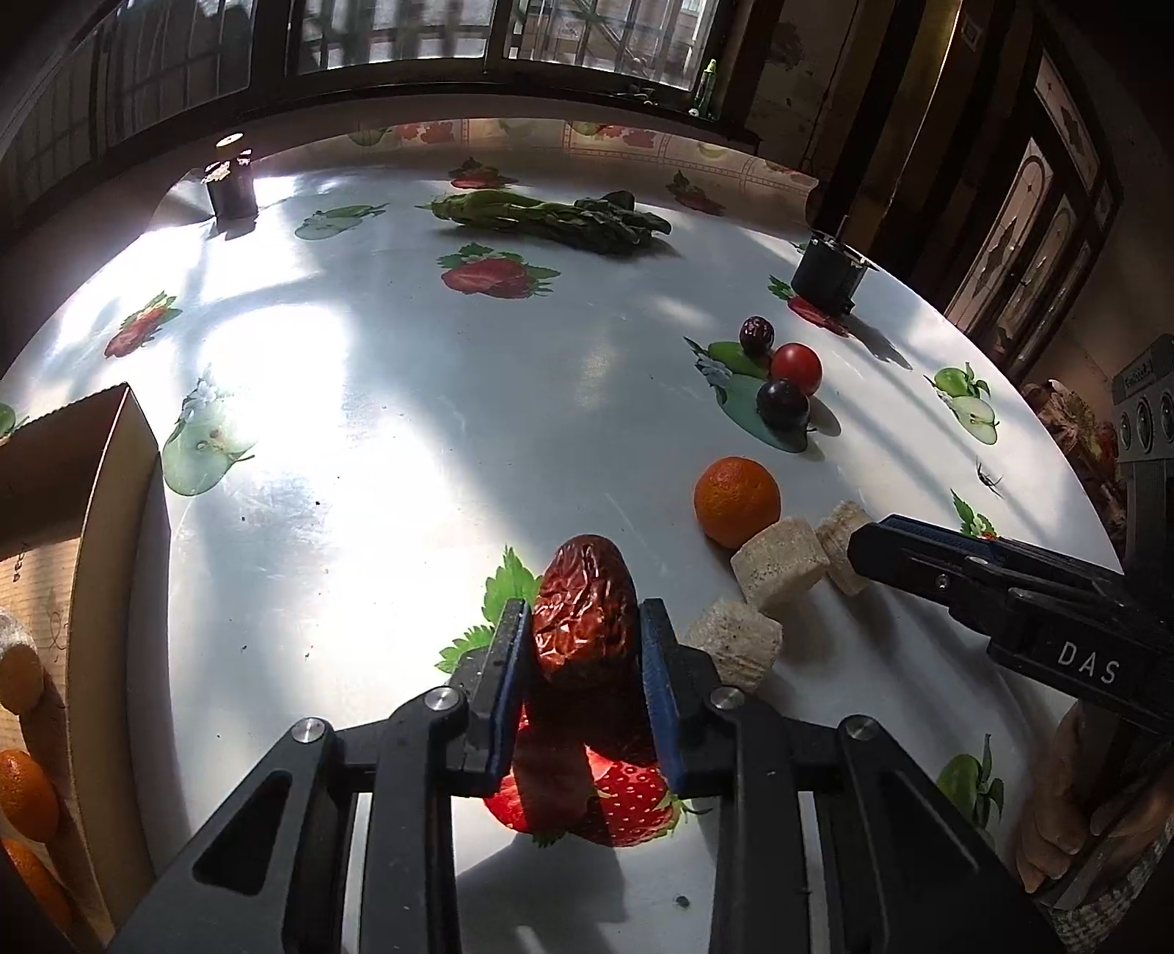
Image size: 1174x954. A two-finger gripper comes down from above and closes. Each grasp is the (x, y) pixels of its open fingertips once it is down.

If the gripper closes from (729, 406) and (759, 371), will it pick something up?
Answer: No

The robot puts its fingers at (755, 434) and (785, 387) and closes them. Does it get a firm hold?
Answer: Yes

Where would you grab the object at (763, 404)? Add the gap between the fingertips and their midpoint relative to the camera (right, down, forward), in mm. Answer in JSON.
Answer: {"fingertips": [[734, 372], [829, 451]], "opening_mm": 64, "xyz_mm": [99, -42, 210]}

